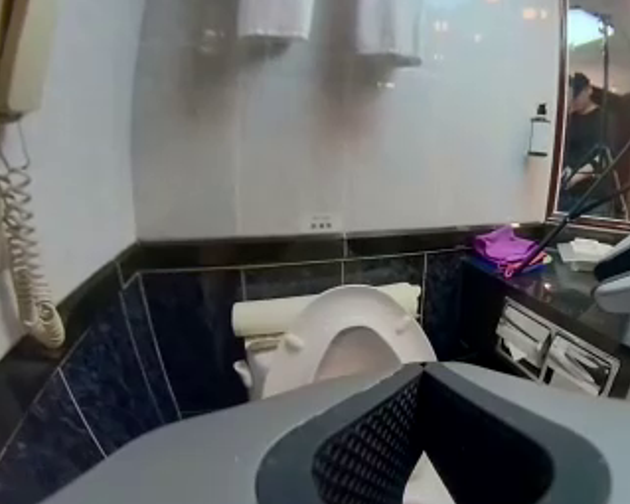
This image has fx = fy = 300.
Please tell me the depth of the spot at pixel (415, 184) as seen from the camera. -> I'd estimate 70.1 centimeters.
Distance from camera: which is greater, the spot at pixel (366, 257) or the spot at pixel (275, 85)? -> It would be the spot at pixel (366, 257).
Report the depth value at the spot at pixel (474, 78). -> 62.6 centimeters, roughly.
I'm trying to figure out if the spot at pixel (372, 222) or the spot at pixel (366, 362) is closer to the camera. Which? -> Going with the spot at pixel (366, 362).
